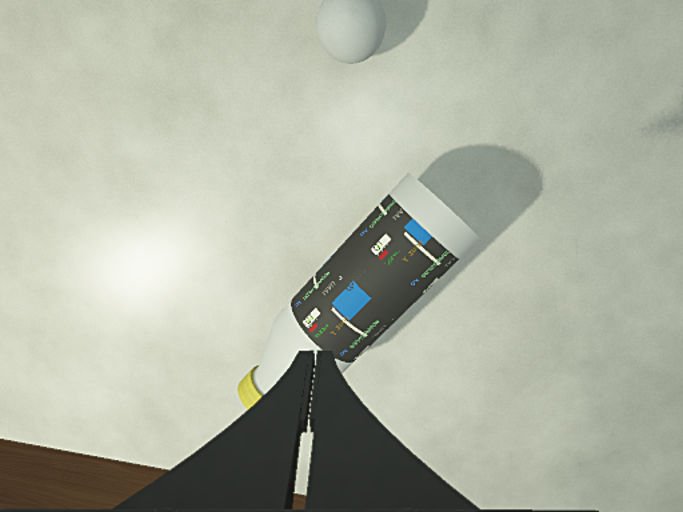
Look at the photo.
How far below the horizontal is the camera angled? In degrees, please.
75°
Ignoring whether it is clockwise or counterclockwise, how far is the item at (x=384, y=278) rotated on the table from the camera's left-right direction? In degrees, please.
49°
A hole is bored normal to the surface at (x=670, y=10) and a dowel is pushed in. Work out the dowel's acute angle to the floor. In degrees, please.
90°
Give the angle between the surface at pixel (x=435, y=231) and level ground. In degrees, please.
1°
